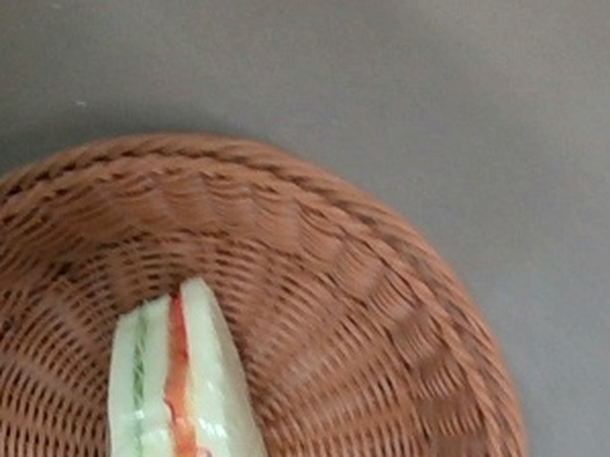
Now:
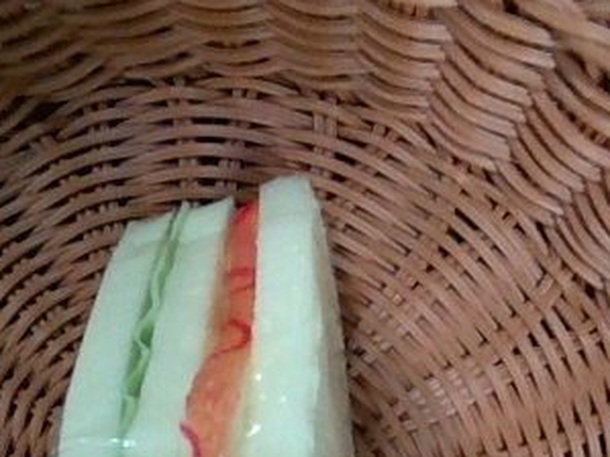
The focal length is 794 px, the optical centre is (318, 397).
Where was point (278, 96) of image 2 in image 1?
[182, 238]
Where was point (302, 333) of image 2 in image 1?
[211, 351]
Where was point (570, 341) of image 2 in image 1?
[357, 330]
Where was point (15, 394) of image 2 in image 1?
[73, 420]
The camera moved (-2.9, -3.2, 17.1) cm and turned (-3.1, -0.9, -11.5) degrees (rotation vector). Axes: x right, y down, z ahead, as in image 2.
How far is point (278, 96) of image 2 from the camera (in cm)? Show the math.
In image 1: (182, 238)
Lens distortion: small
Without the rotation = (182, 238) rotated by (3.1, 0.9, 11.5) degrees = (232, 170)
Disparity in y = 170 - 96 = 74 px
Pixels from centre = 170 - 397 = -227 px
Depth = (focal length * move down - pixels from centre * move ahead) / disparity = (794 * (-3.2) - (-227) * 17.1) / 74 = (-2540.8 - (-3881.7)) / 74 = 1340.9 / 74 = 18.1 cm
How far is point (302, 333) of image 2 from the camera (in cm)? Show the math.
In image 1: (211, 351)
Lens distortion: small
Without the rotation = (211, 351) rotated by (3.1, 0.9, 11.5) degrees = (239, 289)
Disparity in x = 239 - 302 = -63 px
Pixels from centre = 239 - 318 = -79 px
Depth = (focal length * move right - pixels from centre * move ahead) / disparity = (794 * (-2.9) - (-79) * 17.1) / (-63) = (-2302.6 - (-1350.9)) / (-63) = -951.7 / (-63) = 15.1 cm
